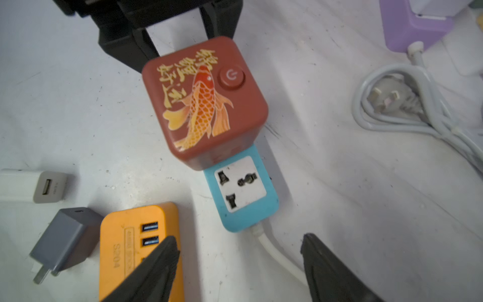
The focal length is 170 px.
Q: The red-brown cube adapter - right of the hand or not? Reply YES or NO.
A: NO.
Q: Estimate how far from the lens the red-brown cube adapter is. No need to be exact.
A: ~9 centimetres.
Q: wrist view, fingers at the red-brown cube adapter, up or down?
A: Up.
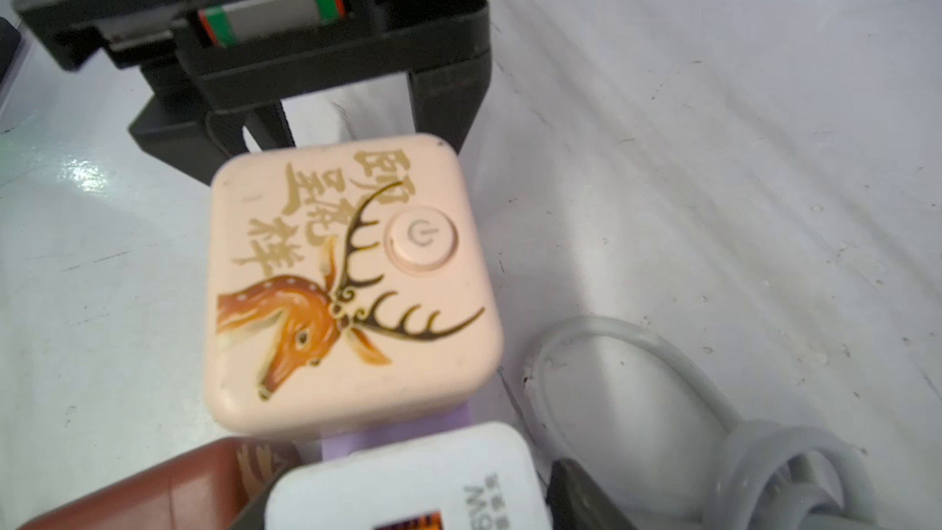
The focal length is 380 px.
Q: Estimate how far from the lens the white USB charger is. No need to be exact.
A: ~7 centimetres.
